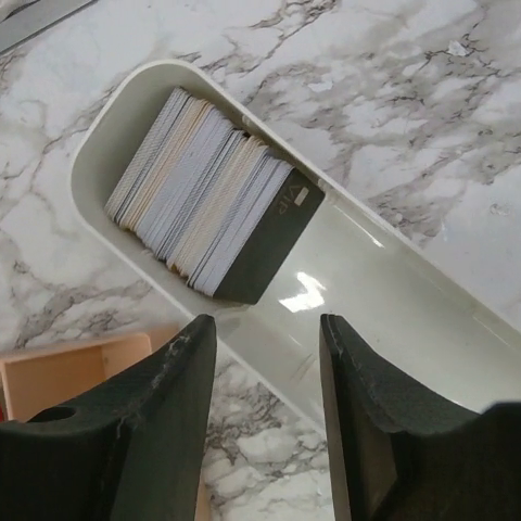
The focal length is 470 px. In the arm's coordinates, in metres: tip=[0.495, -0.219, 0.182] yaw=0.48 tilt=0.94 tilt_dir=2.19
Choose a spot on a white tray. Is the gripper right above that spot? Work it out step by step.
White tray: at (354, 274)
Spot straight below the gripper: (327, 308)
Error right in the picture ≈ 0.017 m
Error up in the picture ≈ 0.022 m
Picture right, in the arm's axes = (cos(yaw), sin(yaw)) = (cos(0.48), sin(0.48)) = (0.887, 0.462)
Picture up, in the arm's axes = (-sin(yaw), cos(yaw)) = (-0.462, 0.887)
Move = error right × picture right + error up × picture up = 0.017 × (0.887, 0.462) + 0.022 × (-0.462, 0.887) = (0.005, 0.027) m
New position = tip + move = (0.495, -0.219) + (0.005, 0.027) = (0.500, -0.192) m
Length of the move = √(0.005² + 0.027²) = 0.027 m
Lined up (within 0.02 m)? 0.027 ≥ 0.02, so no
